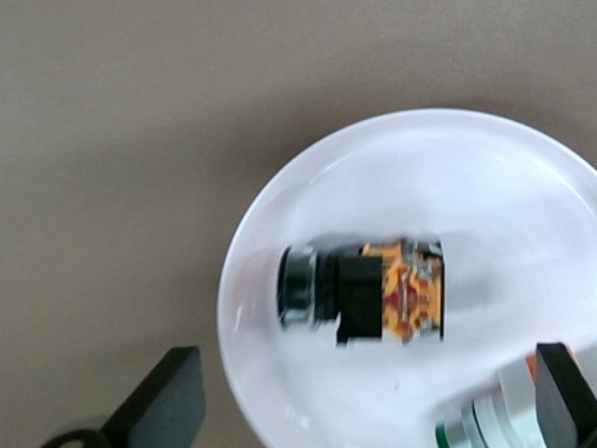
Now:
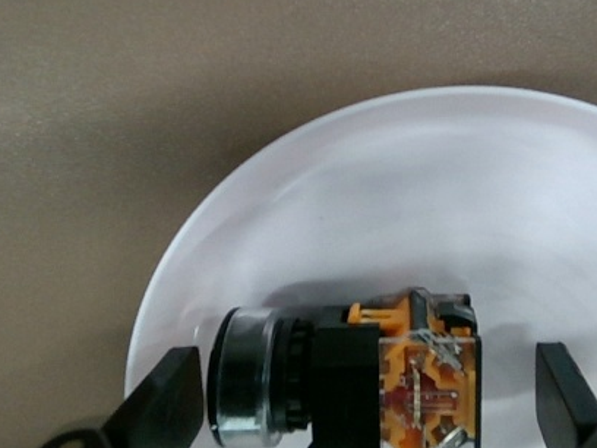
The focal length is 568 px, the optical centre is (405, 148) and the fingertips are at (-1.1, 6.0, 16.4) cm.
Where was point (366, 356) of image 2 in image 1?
[374, 274]
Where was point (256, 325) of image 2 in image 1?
[305, 257]
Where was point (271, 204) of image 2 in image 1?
[310, 182]
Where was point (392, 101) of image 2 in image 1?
[391, 118]
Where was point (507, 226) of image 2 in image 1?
[465, 196]
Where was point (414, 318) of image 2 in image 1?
[404, 252]
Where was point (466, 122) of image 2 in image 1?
[439, 130]
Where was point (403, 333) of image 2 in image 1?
[397, 260]
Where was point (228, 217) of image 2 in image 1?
[285, 190]
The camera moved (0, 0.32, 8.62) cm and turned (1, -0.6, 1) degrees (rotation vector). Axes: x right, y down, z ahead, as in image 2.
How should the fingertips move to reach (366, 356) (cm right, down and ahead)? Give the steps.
Match in image 1: (374, 274)
Lens distortion: small
With the camera's turn undone = (374, 274) rotated by (-1, 0.6, -1) degrees = (382, 285)
Shift in y = 285 - 356 = -71 px
Pixels from centre = 285 - 148 = 137 px
Depth = (focal length * move down - pixels from centre * move ahead) / shift = (568 * 0.32 - 137 * 8.62) / (-71) = (181.76 - 1180.94) / (-71) = -999.18 / (-71) = 14.1 cm
Right of the camera = (x - centre x) * depth / focal length = (366 - 405) * 14.1 / 568 = -1.0 cm
Down from the camera = (y - centre y) * depth / focal length = (356 - 148) * 14.1 / 568 = 5.2 cm
From the fingertips = (right, down, depth) - fingertips = (-1.0, 5.2, 14.1) - (-1.1, 6.0, 16.4) = (0.1, -0.8, -2.3) cm
Is that point where the fingertips would close? maybe
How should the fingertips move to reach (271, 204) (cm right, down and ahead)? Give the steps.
Match in image 1: (310, 182)
Lens distortion: small
With the camera's turn undone = (310, 182) rotated by (-1, 0.6, -1) degrees = (317, 193)
Shift in x = 317 - 271 = 46 px
Pixels from centre = 317 - 405 = -88 px
Depth = (focal length * move right - pixels from centre * move ahead) / shift = (568 * 0 - (-88) * 8.62) / 46 = (0 - (-758.56)) / 46 = 758.56 / 46 = 16.5 cm
Right of the camera = (x - centre x) * depth / focal length = (271 - 405) * 16.5 / 568 = -3.9 cm
Down from the camera = (y - centre y) * depth / focal length = (204 - 148) * 16.5 / 568 = 1.6 cm
From the fingertips = (right, down, depth) - fingertips = (-3.9, 1.6, 16.5) - (-1.1, 6.0, 16.4) = (-2.8, -4.4, 0.1) cm
Is that point where the fingertips would close? no
